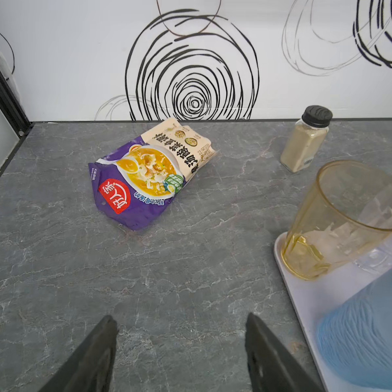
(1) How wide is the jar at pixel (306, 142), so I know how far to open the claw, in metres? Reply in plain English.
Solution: The width across the jar at pixel (306, 142) works out to 0.054 m.
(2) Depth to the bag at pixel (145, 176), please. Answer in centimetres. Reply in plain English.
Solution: In camera coordinates, the bag at pixel (145, 176) has a depth of 39.5 cm.
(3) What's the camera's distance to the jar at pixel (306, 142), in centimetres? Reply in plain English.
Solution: The jar at pixel (306, 142) is at a depth of 37.3 cm.
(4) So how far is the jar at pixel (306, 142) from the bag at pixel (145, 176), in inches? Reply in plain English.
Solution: The bag at pixel (145, 176) lies at a distance from the jar at pixel (306, 142) of about 11.2 in.
